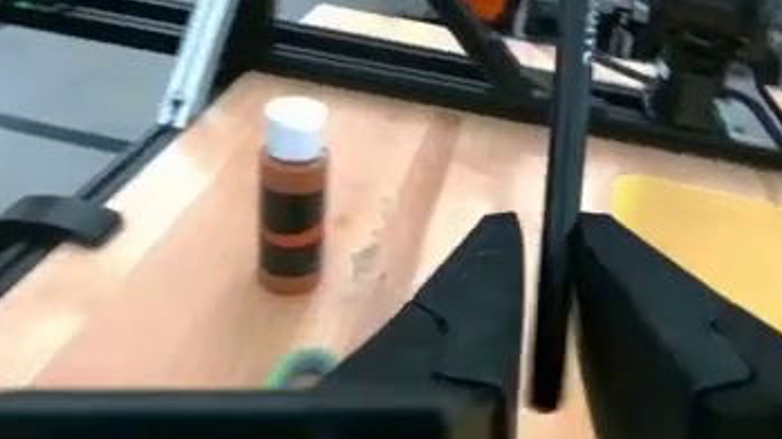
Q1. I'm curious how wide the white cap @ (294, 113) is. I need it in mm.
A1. 25 mm.

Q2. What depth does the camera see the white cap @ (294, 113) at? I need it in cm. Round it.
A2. 34 cm.

